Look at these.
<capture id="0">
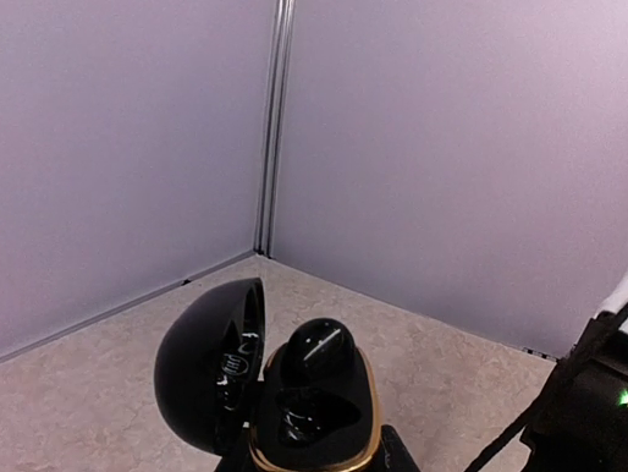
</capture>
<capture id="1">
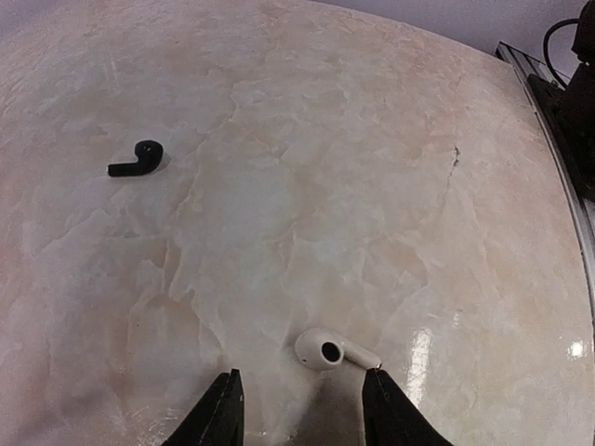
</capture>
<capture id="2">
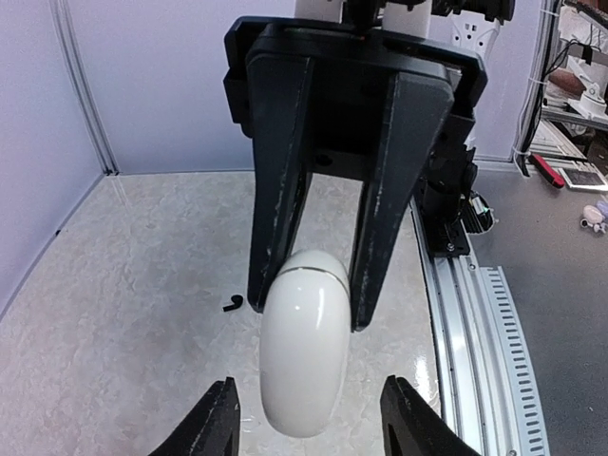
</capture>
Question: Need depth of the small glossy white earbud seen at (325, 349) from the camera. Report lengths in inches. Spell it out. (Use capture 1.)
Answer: Four inches

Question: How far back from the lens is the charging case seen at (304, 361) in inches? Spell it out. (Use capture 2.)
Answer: Three inches

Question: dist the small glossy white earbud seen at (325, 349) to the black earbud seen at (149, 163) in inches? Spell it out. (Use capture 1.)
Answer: Five inches

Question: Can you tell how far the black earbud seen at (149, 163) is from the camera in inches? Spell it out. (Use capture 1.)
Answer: Six inches

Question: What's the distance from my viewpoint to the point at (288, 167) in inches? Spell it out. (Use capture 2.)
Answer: Four inches

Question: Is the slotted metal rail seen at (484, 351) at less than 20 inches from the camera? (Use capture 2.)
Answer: Yep

